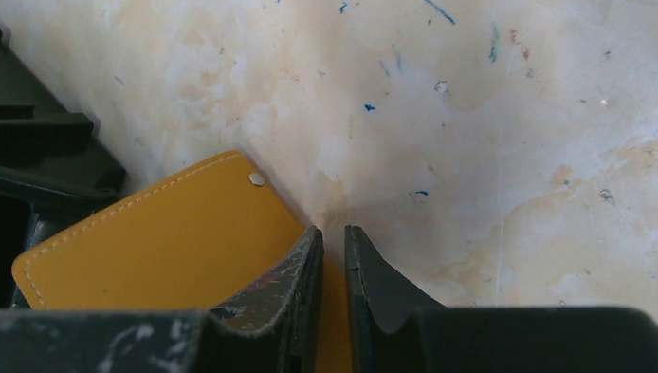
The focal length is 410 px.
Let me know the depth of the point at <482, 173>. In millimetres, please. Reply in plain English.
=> From the look of it, the point at <482, 173> is 127 mm from the camera.
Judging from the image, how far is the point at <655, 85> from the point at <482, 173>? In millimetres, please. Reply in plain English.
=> The real-world distance between the point at <655, 85> and the point at <482, 173> is approximately 50 mm.
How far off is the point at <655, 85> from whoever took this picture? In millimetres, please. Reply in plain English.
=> The z-distance from the camera to the point at <655, 85> is 102 mm.
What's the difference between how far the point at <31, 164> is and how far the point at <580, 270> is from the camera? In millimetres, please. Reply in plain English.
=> The point at <31, 164> is more remote from the camera than the point at <580, 270> by 56 mm.
